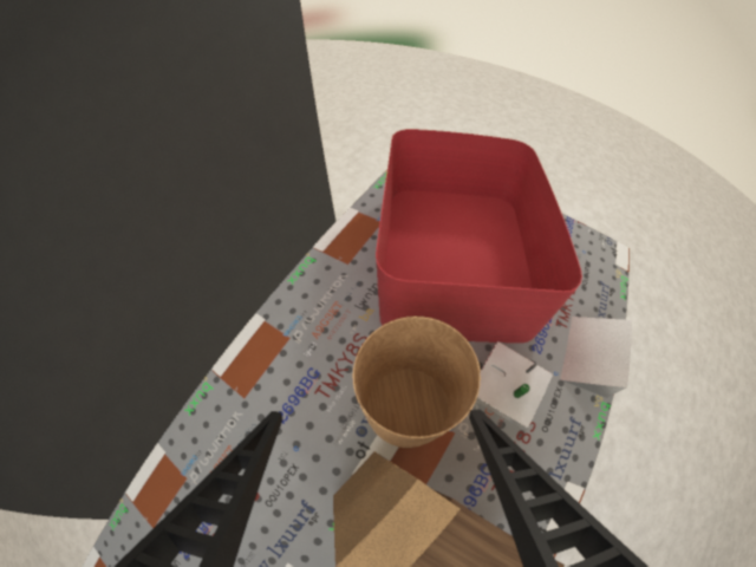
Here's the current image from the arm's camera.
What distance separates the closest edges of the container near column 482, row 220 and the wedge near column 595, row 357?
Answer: 5 cm.
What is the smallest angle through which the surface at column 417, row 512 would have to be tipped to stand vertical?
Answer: 77 deg.
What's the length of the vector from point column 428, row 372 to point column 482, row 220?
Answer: 30 cm.
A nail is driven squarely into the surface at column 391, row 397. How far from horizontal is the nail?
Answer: 90 deg.
